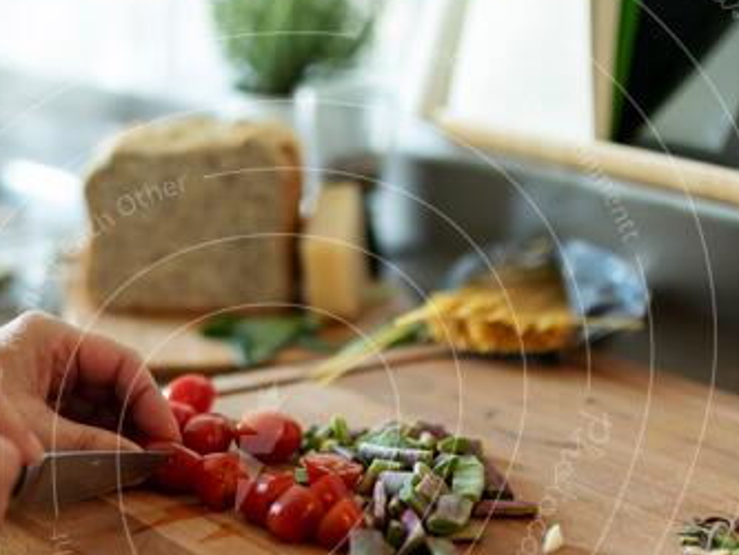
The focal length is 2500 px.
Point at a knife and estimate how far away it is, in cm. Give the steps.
Position in the image: (81, 476)
Opposite edges: (12, 491), (167, 456)
Size in pixels = sqrt((167 - 12)^2 + (491 - 456)^2) = 159 px
Actual size: about 6.7 cm
Distance = focal length * actual size / size in pixels = 2500 * 6.7 / 159 = 105.3 cm
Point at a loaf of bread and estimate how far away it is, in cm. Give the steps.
Position in the image: (194, 216)
Opposite edges: (92, 249), (300, 183)
Size in pixels = sqrt((300 - 92)^2 + (249 - 183)^2) = 218 px
Actual size: about 12.0 cm
Distance = focal length * actual size / size in pixels = 2500 * 12.0 / 218 = 137.6 cm
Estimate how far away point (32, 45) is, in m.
1.90
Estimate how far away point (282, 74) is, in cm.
149.7
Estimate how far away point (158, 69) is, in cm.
177.7
